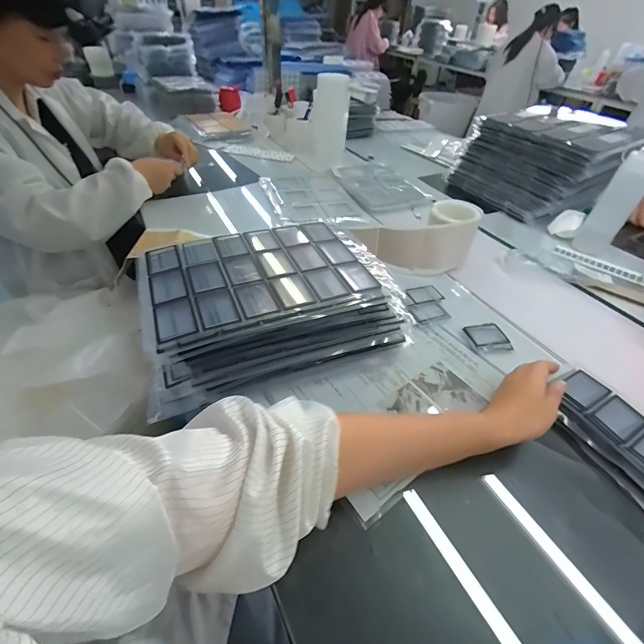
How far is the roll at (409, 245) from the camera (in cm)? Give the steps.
Edges: (368, 250), (482, 212)
True span ≈ 23.3 cm
Span in the image = sqrt((482 - 368)^2 + (250 - 212)^2) = 120 px
Focal length ≈ 330 px
Distance from the camera = focal length * true span / span in the image = 330 * 23.3 / 120 = 64.1 cm
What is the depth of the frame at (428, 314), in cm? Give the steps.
Edges: (408, 308), (449, 316)
True span ≈ 7.2 cm
Span in the image = sqrt((449 - 408)^2 + (316 - 308)^2) = 42 px
Distance from the camera = focal length * true span / span in the image = 330 * 7.2 / 42 = 56.6 cm
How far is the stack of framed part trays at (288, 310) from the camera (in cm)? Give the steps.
Edges: (143, 345), (397, 288)
True span ≈ 37.2 cm
Span in the image = sqrt((397 - 143)^2 + (345 - 288)^2) = 260 px
Distance from the camera = focal length * true span / span in the image = 330 * 37.2 / 260 = 47.2 cm
